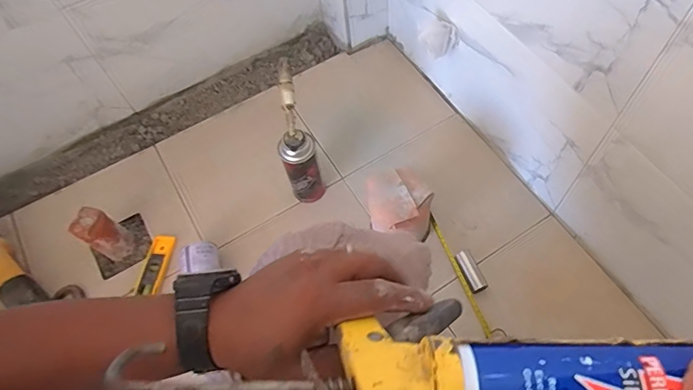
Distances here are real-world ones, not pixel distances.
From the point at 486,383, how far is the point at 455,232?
0.696 meters

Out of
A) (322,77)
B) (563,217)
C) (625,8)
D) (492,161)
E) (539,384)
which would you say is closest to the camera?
(539,384)

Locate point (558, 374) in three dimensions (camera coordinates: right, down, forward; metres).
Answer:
(0.113, 0.095, 0.254)

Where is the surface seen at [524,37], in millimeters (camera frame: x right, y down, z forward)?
(279, -247, 738)

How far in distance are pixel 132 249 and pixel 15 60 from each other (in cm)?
39.8

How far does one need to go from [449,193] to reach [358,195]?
0.608ft

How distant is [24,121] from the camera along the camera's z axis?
1.030 meters

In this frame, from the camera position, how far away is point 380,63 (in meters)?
1.145

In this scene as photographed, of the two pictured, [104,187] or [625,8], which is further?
[104,187]

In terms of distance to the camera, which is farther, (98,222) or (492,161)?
(492,161)

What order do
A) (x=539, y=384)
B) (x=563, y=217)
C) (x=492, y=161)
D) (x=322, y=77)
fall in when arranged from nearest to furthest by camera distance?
(x=539, y=384) → (x=563, y=217) → (x=492, y=161) → (x=322, y=77)

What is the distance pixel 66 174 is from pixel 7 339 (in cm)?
87.6

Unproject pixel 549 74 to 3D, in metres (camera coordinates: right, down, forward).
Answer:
(0.317, -0.187, 0.732)

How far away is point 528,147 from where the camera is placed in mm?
888

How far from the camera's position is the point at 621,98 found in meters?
0.632

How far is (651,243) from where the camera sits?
72.9 cm

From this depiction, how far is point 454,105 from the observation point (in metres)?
1.060

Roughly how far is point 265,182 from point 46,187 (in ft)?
1.581

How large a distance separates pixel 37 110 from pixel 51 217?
22.4cm

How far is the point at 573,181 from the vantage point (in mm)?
815

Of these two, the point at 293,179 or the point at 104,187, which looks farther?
the point at 104,187

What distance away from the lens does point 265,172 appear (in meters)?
1.074

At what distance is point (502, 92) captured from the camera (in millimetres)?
889
